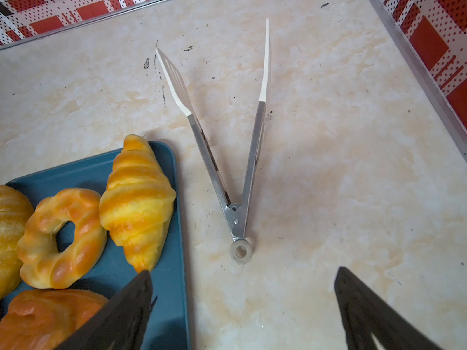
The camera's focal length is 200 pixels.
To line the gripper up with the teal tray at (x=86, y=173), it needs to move 0.212m left.
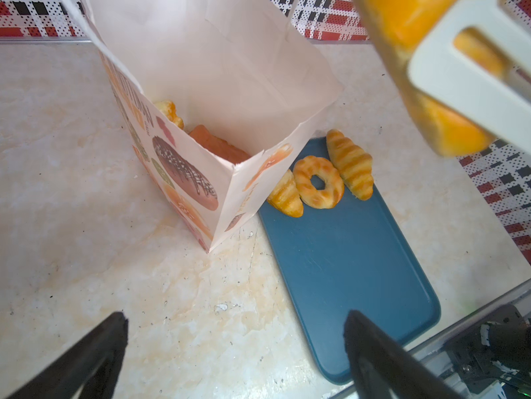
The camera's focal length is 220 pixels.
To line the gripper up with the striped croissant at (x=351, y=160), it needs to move 0.232m right.
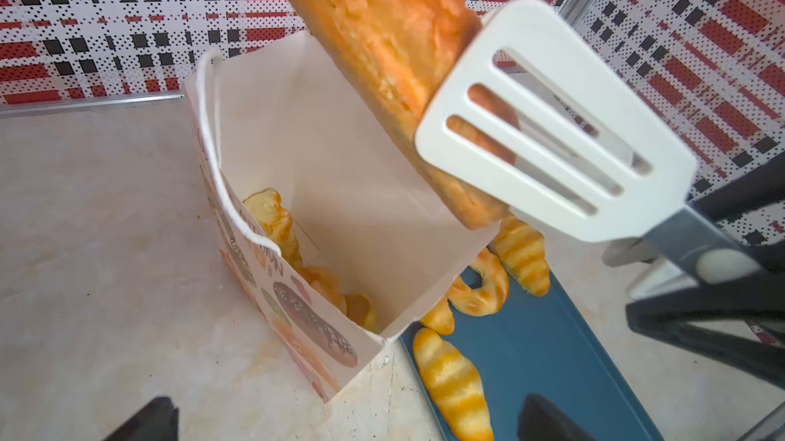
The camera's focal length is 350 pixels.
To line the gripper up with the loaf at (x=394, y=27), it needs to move 0.015m right.
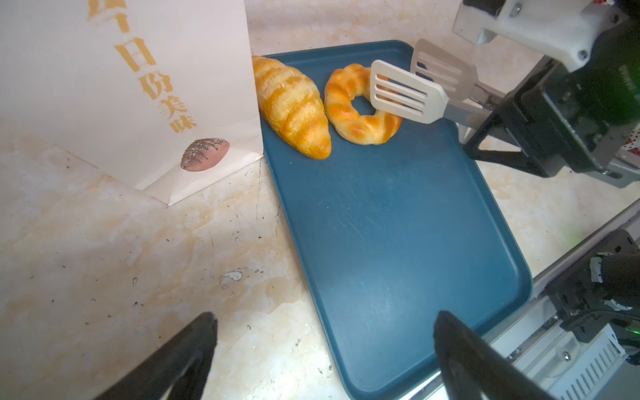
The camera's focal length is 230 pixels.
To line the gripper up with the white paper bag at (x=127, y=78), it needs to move 0.096m left.
